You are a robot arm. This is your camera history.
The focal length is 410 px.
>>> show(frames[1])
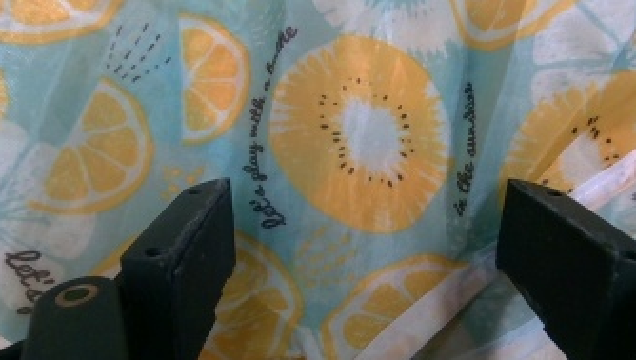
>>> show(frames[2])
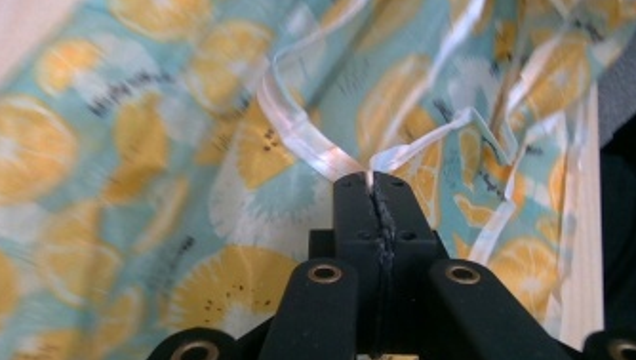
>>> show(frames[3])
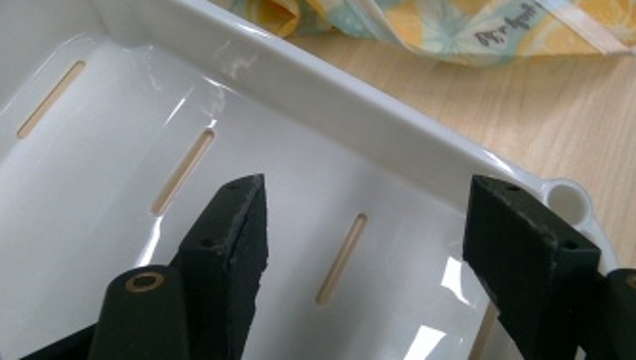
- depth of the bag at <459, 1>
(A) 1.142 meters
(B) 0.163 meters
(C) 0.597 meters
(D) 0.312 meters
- (B) 0.163 meters
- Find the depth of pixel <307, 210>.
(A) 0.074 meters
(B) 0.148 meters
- (B) 0.148 meters
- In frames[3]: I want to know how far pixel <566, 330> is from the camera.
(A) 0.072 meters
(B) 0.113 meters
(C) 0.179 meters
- (A) 0.072 meters
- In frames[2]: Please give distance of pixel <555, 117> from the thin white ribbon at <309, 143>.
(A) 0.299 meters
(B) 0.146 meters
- (B) 0.146 meters
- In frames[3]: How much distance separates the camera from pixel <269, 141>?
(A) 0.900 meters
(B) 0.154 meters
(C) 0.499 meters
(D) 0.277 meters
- (B) 0.154 meters
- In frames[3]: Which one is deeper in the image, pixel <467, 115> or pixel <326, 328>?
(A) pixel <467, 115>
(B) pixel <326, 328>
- (A) pixel <467, 115>
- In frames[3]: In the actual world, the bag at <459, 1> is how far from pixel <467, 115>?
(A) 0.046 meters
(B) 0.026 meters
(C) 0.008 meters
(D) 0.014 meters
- (A) 0.046 meters
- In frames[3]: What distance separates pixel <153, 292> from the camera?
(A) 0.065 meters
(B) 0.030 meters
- (A) 0.065 meters
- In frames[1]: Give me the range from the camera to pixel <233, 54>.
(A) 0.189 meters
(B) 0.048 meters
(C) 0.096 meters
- (C) 0.096 meters
